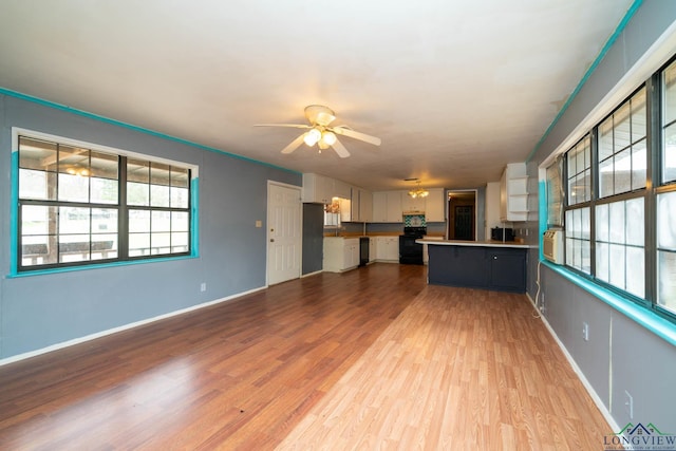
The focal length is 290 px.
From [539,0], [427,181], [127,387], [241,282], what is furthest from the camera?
[427,181]

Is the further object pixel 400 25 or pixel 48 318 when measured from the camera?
pixel 48 318

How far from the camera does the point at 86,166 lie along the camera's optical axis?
3.09 meters

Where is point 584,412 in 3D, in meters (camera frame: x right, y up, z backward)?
(1.59, -1.21, -1.87)

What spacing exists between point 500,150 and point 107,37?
4656 mm

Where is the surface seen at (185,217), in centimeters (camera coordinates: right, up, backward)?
(-218, 12, -412)

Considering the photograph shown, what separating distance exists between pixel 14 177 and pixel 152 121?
4.20ft

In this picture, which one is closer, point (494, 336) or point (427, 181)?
point (494, 336)

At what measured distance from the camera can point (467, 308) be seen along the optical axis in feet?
13.7

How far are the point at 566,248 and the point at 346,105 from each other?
267 cm

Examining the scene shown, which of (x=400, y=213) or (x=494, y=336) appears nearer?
(x=494, y=336)

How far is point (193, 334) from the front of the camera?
126 inches

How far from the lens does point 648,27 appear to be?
137cm

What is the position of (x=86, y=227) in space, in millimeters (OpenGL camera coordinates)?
(-2700, -23, -3100)

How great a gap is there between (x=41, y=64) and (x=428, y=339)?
159 inches

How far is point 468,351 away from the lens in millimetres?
2787

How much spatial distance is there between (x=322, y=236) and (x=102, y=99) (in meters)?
5.24

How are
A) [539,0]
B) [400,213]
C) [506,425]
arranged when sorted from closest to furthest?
[539,0] → [506,425] → [400,213]

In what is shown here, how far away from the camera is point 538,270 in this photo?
12.8 feet

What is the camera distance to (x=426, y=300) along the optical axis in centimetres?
465

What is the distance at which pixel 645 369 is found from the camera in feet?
4.63

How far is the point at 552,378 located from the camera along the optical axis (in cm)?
228

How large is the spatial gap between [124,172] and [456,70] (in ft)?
12.0
